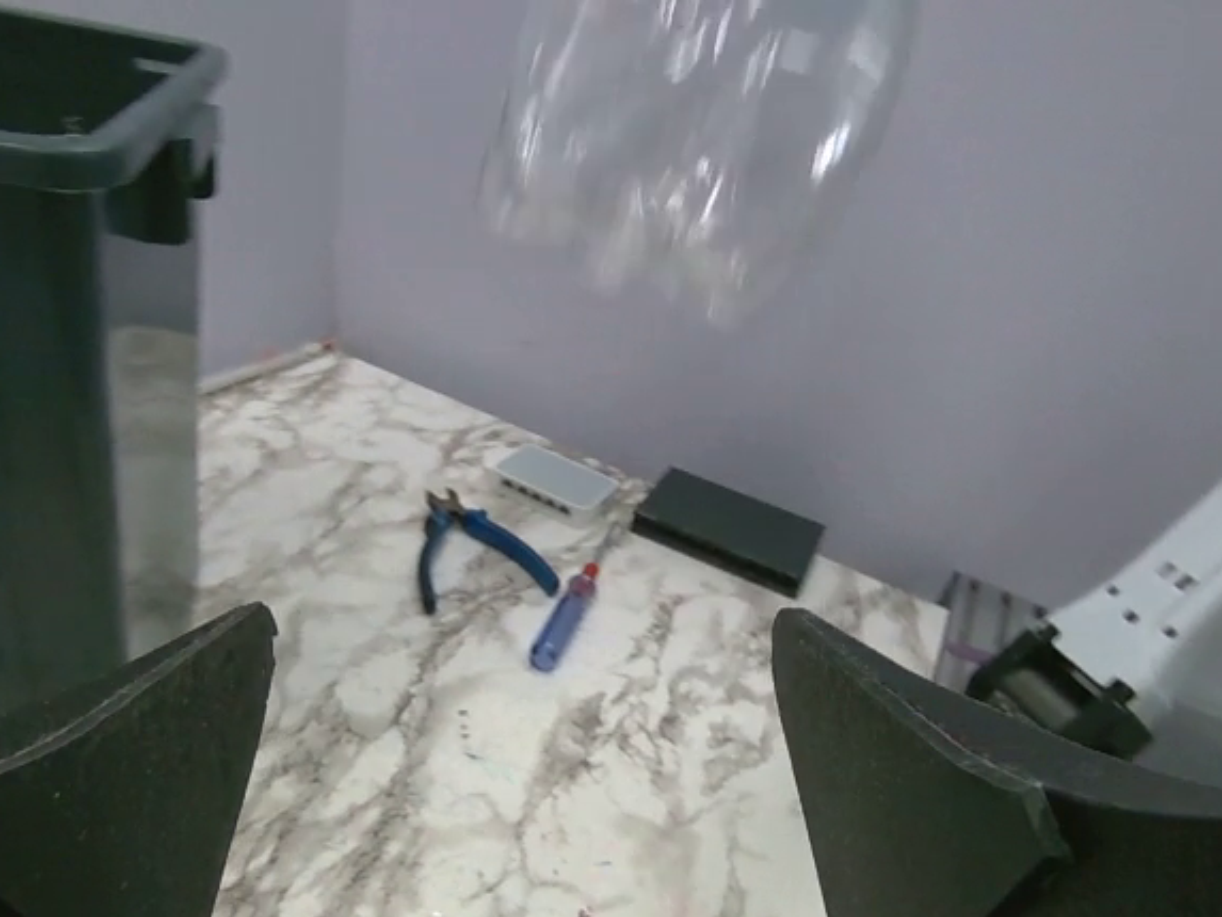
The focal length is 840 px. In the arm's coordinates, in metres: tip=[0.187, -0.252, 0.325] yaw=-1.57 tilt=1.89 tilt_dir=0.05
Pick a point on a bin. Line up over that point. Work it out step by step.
Bin: at (43, 148)
Going straight down, the gripper lands: below the image
Gap right in the image ~ -0.150 m
Gap up in the image ~ 0.142 m
Image right, in the arm's axes = (cos(yaw), sin(yaw)) = (cos(-1.57), sin(-1.57)) = (0.001, -1.000)
Image up, in the arm's axes = (-sin(yaw), cos(yaw)) = (1.000, 0.001)
Move = gap right * image right + gap up * image up = -0.150 * (0.001, -1.000) + 0.142 * (1.000, 0.001) = (0.142, 0.150) m
New position = tip + move = (0.187, -0.252) + (0.142, 0.150) = (0.329, -0.102) m
Length of the move = sqrt(0.142**2 + 0.150**2) = 0.207 m
Lined up before the move (within 0.02 m)? 0.207 >= 0.02, so no
